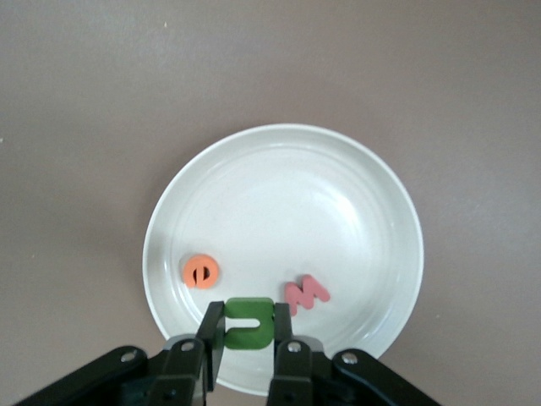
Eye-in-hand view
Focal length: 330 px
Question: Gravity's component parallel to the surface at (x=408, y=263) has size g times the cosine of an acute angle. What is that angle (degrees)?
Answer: Approximately 50°.

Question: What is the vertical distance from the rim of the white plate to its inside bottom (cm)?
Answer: Approximately 2.2 cm.

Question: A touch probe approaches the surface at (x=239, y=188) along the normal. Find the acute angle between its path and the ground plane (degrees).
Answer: Approximately 79°.

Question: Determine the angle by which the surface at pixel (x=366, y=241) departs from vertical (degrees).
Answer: Approximately 76°.

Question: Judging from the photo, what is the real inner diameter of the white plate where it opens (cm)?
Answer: Approximately 18.5 cm.

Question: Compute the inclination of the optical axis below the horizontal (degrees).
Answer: Approximately 82°.

